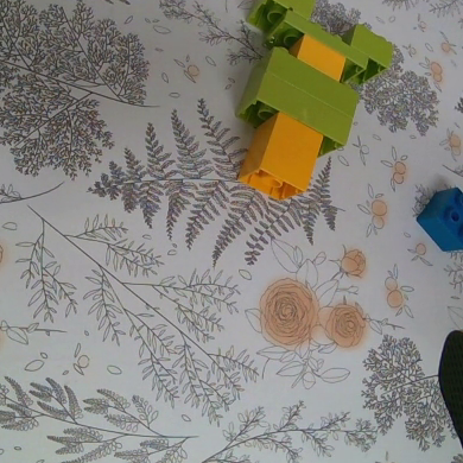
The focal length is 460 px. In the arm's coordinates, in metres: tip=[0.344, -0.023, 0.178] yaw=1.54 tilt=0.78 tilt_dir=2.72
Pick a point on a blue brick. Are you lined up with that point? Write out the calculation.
Blue brick: at (451, 220)
Going straight down, the gripper lands at: (104, 325)
Error right in the image ~ 0.227 m
Error up in the image ~ 0.063 m
Image right, in the arm's axes = (cos(yaw), sin(yaw)) = (cos(1.54), sin(1.54)) = (0.031, 1.000)
Image up, in the arm's axes = (-sin(yaw), cos(yaw)) = (-1.000, 0.031)
Move = error right * image right + error up * image up = 0.227 * (0.031, 1.000) + 0.063 * (-1.000, 0.031) = (-0.056, 0.229) m
Goal = tip + move = (0.344, -0.023) + (-0.056, 0.229) = (0.288, 0.206) m
Length of the move = sqrt((-0.056)**2 + 0.229**2) = 0.236 m
Lined up (within 0.02 m)? 0.236 >= 0.02, so no
